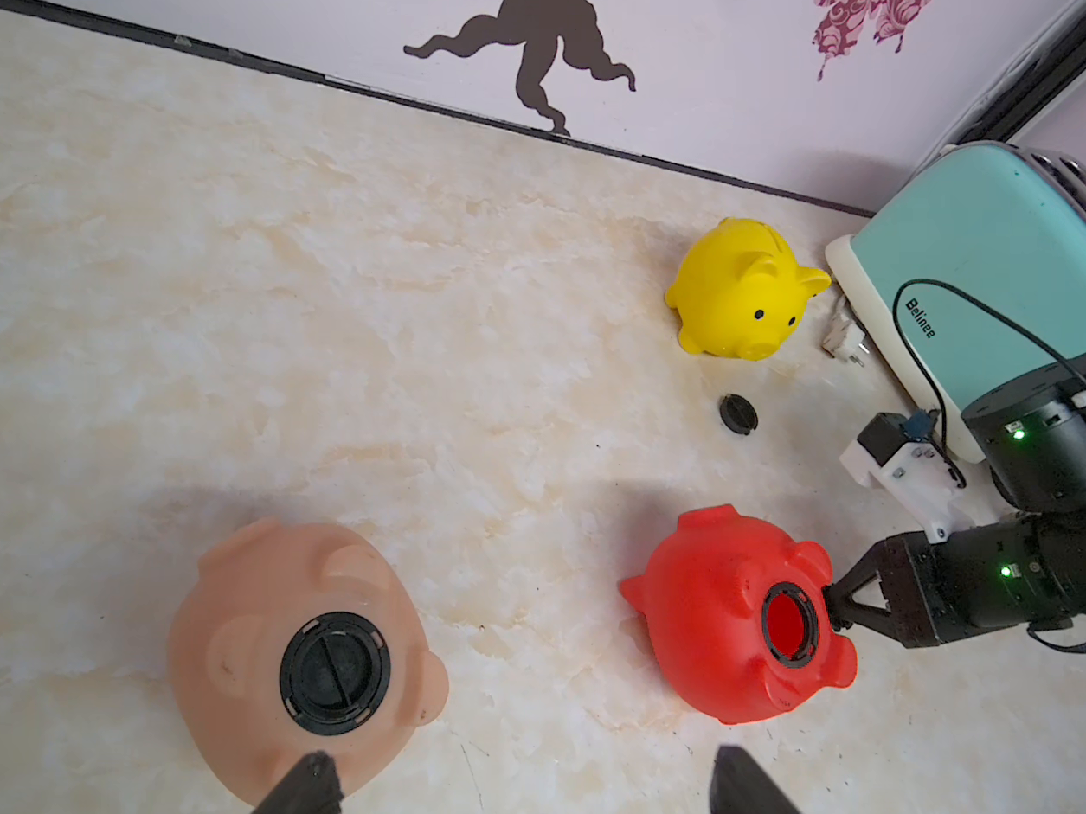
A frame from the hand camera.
Question: If a sonar at the camera pinged, whose echo would come back first, the yellow piggy bank located at (739, 292) or the peach piggy bank located at (306, 667)?
Answer: The peach piggy bank

Question: If someone said the yellow piggy bank located at (739, 292) is to the right of the peach piggy bank located at (306, 667) in this photo, would they be right?
Answer: Yes

Question: Starting a slow upward pan at the bottom of the picture, which would a viewer see before the other: the red piggy bank located at (728, 592) or the yellow piggy bank located at (739, 292)?
Answer: The red piggy bank

Question: Would the yellow piggy bank located at (739, 292) appear on the left or right if this photo were shown mirrored?
Answer: Left

